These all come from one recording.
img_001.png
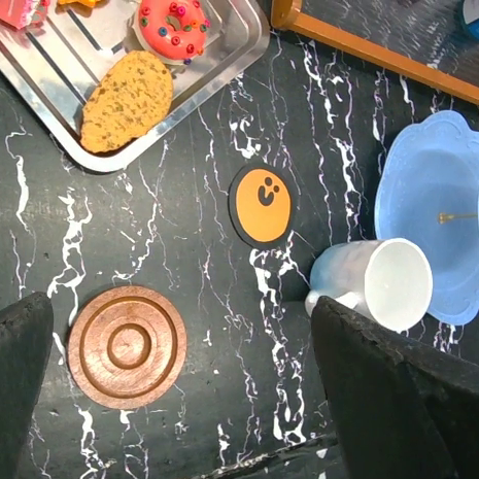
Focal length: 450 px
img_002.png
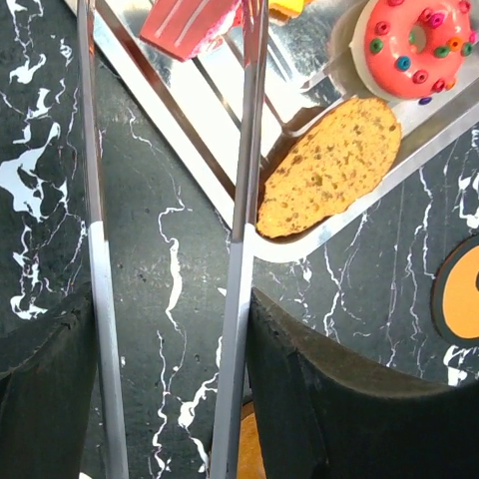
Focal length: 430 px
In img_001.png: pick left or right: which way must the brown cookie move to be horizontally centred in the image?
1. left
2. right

2.

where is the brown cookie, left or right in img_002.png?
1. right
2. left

1.

